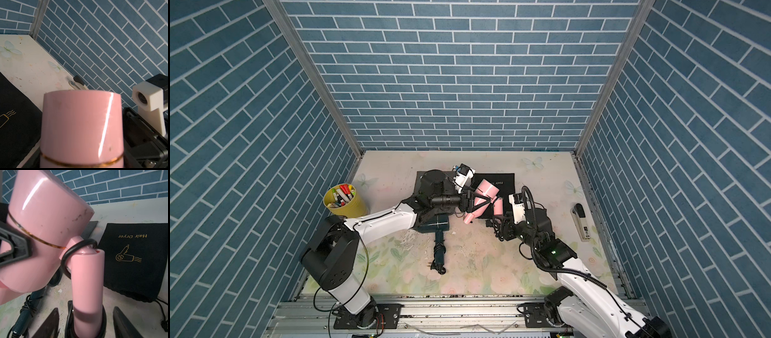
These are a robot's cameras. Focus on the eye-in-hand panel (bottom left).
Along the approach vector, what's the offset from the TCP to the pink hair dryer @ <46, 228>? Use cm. 0.6 cm ahead.
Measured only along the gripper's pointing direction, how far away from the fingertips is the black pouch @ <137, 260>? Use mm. Close to 180 mm.
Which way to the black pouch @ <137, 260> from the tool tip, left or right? My answer: right.
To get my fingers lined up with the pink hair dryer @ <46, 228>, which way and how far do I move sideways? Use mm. For the pink hair dryer @ <46, 228>: 27 mm to the left.
